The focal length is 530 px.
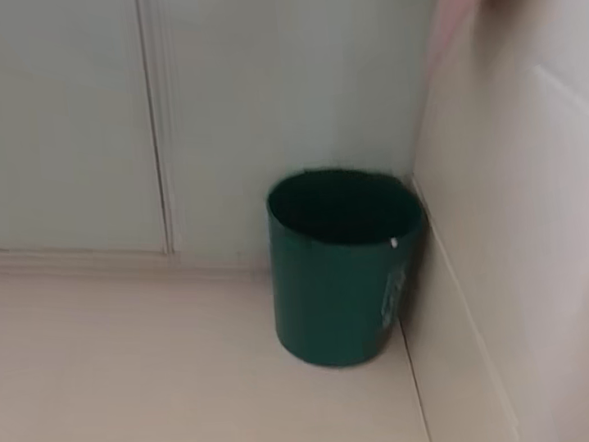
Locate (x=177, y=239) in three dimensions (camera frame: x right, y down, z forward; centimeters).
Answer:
(-22.9, 3.8, 106.6)

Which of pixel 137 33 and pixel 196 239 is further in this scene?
pixel 196 239

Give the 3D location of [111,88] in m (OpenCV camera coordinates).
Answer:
(-0.300, -0.216, 0.927)

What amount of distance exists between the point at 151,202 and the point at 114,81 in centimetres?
22.7

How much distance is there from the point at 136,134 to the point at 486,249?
2.093 feet

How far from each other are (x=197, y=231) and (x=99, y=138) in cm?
23.9

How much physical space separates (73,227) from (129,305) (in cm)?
18.2

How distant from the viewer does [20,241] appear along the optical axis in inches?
41.27

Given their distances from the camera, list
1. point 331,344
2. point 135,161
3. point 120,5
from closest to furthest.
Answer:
1. point 120,5
2. point 331,344
3. point 135,161

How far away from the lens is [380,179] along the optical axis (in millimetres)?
931

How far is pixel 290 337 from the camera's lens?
2.966 feet

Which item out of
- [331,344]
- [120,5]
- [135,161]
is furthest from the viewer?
[135,161]

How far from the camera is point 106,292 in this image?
3.527 feet

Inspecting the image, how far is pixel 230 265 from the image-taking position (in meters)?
1.08

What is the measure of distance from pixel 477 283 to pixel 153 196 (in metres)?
0.62

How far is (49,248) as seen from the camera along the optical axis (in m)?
1.06

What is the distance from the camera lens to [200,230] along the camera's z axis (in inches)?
41.42

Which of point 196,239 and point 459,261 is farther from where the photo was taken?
point 196,239

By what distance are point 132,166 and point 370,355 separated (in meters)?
0.55

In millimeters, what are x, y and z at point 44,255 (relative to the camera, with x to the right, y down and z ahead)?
(-485, 71, 1075)

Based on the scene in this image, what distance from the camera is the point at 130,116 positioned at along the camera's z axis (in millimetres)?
952

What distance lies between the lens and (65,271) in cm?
111.4
